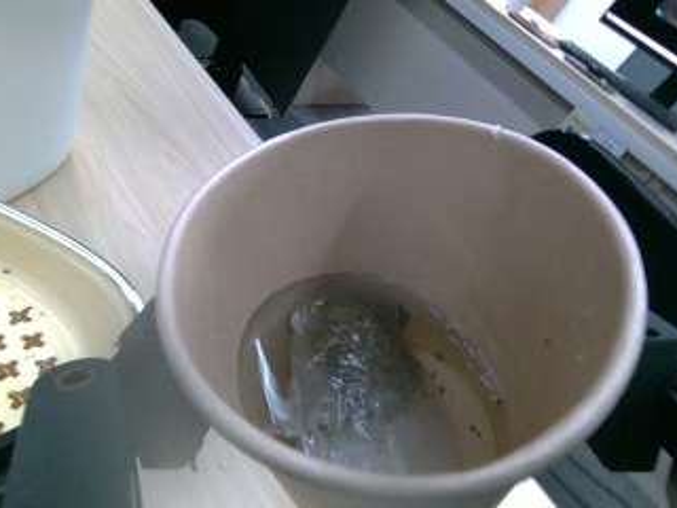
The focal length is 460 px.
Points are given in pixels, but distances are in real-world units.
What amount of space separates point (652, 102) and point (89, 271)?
1694 millimetres

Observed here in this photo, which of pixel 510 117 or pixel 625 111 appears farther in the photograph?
pixel 510 117

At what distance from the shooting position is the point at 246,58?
1.638 meters

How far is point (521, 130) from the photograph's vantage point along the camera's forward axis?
138.2cm

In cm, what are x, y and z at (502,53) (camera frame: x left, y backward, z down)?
(-48.7, -136.4, -59.5)

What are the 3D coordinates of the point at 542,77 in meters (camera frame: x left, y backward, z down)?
(-0.570, -1.282, -0.494)

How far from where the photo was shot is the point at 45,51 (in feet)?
0.845

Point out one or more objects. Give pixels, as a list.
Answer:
- wet tea bag [343,367]

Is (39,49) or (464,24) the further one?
(464,24)

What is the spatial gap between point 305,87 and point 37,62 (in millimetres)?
1790

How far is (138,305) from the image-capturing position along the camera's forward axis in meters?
0.157

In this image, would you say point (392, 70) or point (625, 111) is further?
point (392, 70)

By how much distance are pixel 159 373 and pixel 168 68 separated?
20.41 inches

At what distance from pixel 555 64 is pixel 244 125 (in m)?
1.104

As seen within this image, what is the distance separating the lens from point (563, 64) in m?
1.256

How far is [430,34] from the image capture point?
1.505m

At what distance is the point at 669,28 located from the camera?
1409 millimetres

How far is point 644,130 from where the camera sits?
3.881 ft
